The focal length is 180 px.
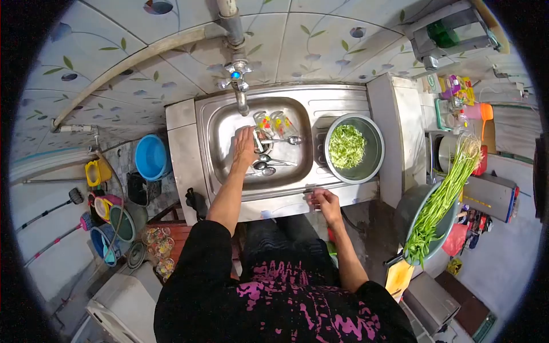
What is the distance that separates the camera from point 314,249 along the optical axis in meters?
0.559

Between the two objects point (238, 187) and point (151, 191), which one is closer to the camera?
point (238, 187)

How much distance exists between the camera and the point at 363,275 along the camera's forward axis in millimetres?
375

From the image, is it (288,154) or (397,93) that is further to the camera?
(288,154)

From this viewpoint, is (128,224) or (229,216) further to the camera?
(128,224)

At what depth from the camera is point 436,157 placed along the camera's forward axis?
0.683m

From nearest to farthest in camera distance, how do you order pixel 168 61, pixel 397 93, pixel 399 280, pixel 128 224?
pixel 168 61 < pixel 397 93 < pixel 399 280 < pixel 128 224

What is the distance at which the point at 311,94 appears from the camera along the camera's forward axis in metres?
0.582

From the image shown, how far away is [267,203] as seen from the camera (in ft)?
2.150

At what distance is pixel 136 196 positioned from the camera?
1.102 meters

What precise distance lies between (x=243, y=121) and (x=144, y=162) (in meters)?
0.882

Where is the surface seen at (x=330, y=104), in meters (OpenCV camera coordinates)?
(0.193, -0.278, 0.597)

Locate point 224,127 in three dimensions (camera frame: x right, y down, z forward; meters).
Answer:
(-0.225, -0.206, 0.671)

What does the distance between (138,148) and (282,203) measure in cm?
109.6

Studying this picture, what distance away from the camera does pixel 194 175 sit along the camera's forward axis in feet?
1.961

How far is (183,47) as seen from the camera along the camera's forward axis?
0.227m

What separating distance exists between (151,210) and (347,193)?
1575 millimetres

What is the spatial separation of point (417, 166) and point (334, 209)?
0.364 metres

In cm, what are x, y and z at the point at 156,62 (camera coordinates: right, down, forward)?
(-26.2, -24.7, 24.2)

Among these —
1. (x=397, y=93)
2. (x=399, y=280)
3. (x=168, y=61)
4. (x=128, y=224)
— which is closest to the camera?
(x=168, y=61)

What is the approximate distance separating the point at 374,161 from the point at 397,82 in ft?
1.002

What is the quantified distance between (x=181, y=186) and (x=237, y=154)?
252 millimetres

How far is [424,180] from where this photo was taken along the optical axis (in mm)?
509
